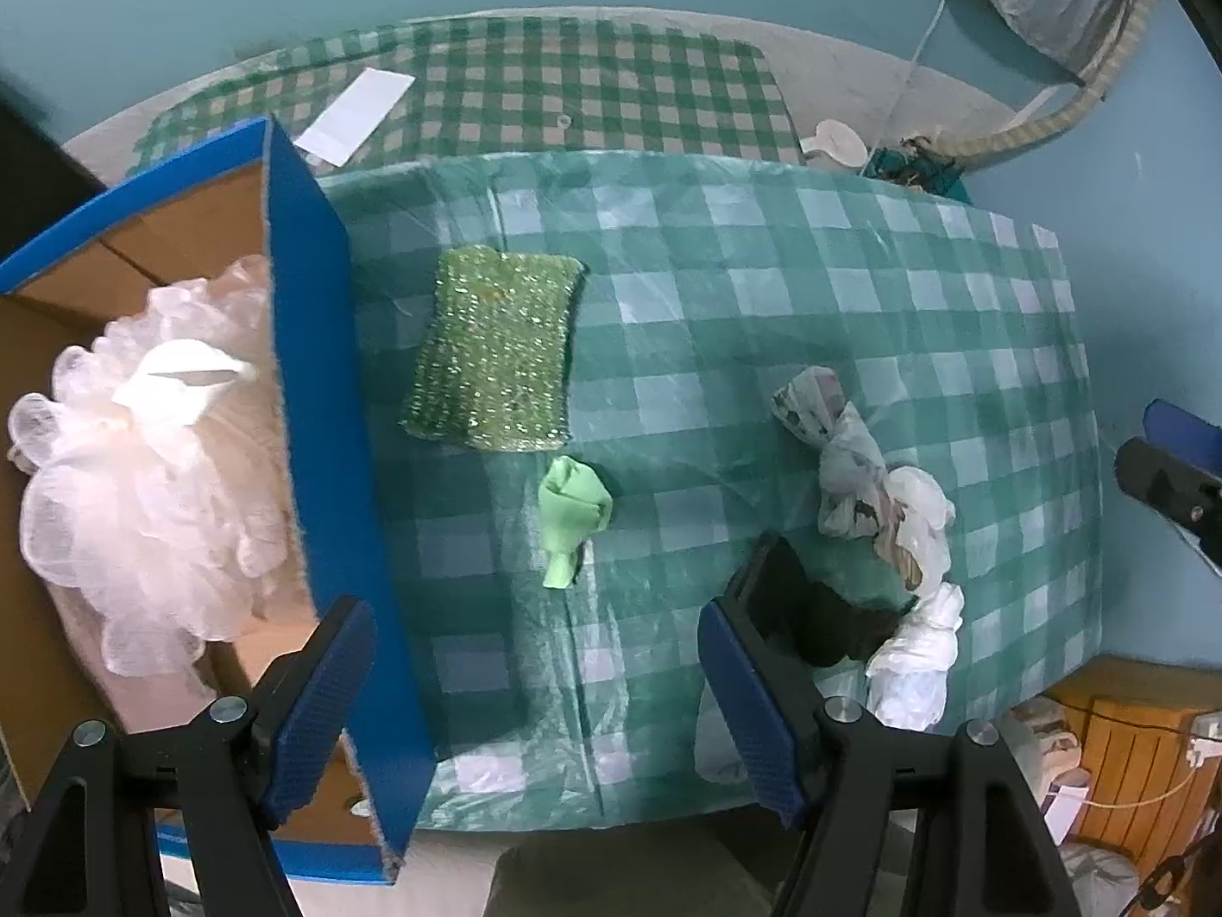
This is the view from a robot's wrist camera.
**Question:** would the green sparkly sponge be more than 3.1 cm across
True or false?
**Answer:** True.

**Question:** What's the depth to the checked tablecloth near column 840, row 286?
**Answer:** Approx. 27.4 cm.

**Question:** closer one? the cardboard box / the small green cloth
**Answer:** The cardboard box.

